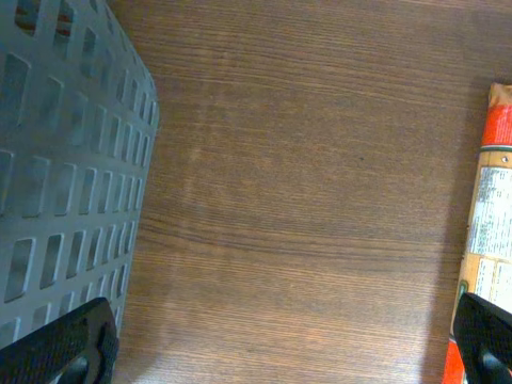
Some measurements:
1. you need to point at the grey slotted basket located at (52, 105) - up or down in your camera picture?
up
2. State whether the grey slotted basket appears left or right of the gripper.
left
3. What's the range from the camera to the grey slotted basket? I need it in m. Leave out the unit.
0.177
